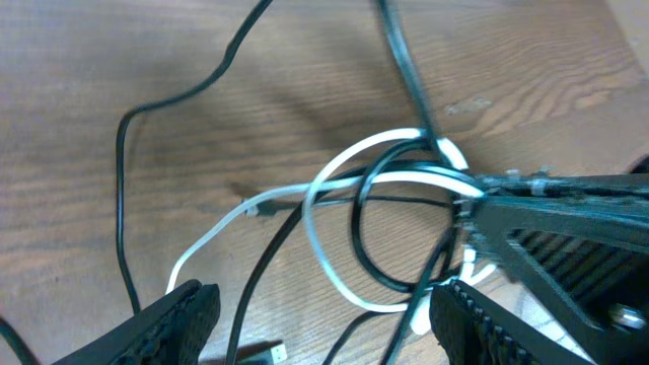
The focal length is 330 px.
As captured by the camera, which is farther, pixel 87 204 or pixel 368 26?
pixel 368 26

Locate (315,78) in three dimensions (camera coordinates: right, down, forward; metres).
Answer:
(-0.012, -0.110, 0.348)

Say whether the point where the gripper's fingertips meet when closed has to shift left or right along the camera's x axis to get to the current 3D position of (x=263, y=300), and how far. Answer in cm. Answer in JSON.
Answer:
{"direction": "left", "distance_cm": 5.1}

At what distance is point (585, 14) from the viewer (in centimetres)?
61.9

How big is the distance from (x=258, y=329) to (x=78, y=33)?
28.6 centimetres

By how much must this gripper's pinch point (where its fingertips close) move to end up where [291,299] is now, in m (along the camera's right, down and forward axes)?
(-0.029, 0.065, 0.183)

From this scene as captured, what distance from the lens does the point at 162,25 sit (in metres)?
0.301

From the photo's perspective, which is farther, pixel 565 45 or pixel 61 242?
pixel 565 45

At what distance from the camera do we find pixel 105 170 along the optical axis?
252 mm

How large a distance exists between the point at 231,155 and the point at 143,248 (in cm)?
10.2

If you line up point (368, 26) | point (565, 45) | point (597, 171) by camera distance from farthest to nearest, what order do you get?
point (565, 45)
point (597, 171)
point (368, 26)

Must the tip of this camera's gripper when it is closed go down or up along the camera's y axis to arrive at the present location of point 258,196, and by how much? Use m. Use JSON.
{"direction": "up", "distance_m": 0.022}

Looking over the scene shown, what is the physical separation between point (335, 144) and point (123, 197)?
0.191 m

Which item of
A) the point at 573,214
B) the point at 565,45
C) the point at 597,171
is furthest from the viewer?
the point at 565,45

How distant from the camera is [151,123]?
10.80 inches

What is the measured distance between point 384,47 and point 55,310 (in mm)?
399

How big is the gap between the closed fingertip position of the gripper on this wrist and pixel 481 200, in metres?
0.071

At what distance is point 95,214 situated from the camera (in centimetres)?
24.2

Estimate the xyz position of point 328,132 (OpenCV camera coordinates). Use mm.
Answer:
(1, -51, 335)

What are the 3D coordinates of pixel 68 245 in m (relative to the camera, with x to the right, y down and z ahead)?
(-0.183, 0.045, 0.231)

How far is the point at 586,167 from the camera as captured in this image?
488 millimetres

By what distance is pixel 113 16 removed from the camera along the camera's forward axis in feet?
0.940

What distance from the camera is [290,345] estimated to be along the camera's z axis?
26.8 cm

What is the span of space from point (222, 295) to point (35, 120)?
0.193 meters

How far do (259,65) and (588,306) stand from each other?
1.019ft

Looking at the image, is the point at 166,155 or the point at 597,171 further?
the point at 597,171

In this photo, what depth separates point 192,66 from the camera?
0.301m
